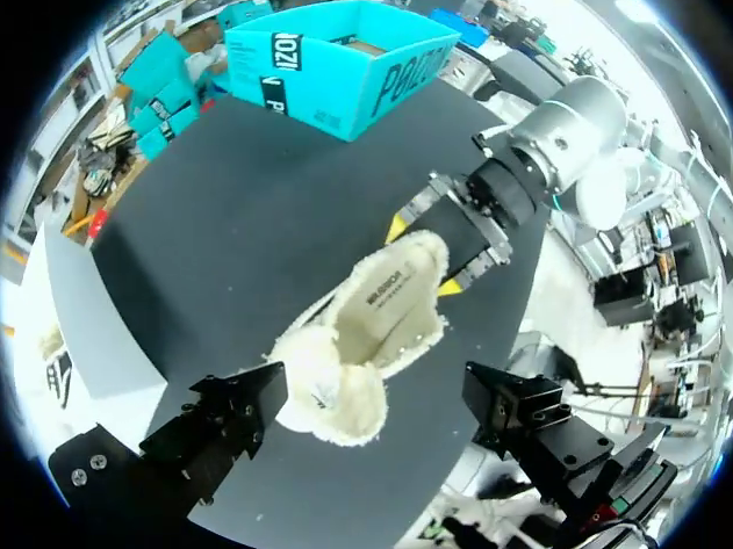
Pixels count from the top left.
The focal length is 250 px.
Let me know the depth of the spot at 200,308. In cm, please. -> approximately 24 centimeters
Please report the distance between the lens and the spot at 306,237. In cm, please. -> approximately 29 centimeters
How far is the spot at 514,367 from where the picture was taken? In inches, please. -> approximately 34 inches
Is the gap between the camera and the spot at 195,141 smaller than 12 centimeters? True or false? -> false
